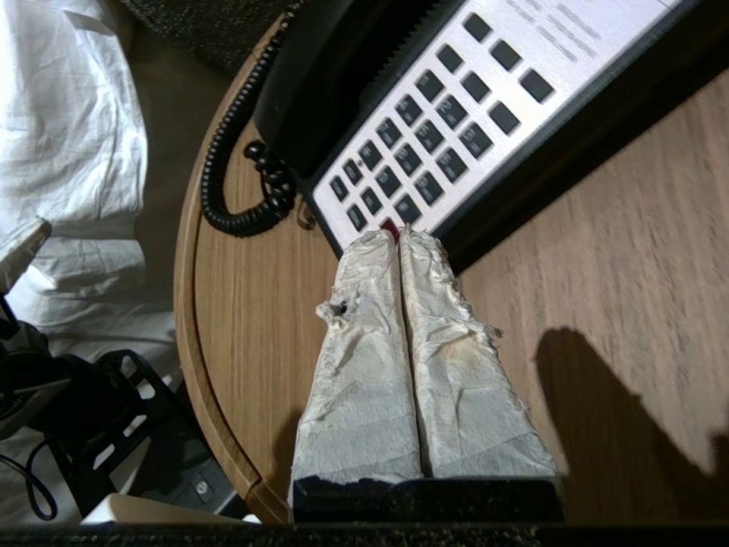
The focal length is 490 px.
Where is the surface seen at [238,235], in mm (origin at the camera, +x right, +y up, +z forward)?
(-92, 27, 353)

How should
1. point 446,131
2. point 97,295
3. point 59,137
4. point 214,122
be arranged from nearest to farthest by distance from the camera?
point 446,131 < point 214,122 < point 59,137 < point 97,295

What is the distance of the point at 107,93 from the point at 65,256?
19.5 centimetres

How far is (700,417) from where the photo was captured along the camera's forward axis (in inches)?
7.59

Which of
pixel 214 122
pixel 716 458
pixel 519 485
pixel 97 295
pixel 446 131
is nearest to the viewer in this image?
pixel 519 485

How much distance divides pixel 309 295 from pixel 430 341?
0.754ft

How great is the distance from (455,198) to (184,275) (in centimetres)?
24.6

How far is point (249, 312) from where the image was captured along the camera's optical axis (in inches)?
13.39

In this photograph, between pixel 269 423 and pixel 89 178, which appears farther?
pixel 89 178

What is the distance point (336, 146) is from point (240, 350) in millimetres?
156

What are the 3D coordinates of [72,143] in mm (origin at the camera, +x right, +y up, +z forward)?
(-308, 136, 504)

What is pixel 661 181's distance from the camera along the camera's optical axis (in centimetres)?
21.6

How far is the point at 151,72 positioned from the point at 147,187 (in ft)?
0.416

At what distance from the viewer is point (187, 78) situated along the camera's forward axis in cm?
55.7

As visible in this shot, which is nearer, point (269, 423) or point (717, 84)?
point (717, 84)

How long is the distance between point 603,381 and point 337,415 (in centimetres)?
17.7

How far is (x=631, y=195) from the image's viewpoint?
0.726 feet

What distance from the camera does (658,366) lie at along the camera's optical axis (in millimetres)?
204

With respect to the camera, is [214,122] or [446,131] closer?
[446,131]

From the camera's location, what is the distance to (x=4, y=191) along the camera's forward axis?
50.8cm

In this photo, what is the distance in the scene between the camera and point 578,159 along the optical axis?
23.7cm

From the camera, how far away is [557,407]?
0.224m

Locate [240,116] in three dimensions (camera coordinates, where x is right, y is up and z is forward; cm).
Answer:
(-9.7, 12.1, 37.7)
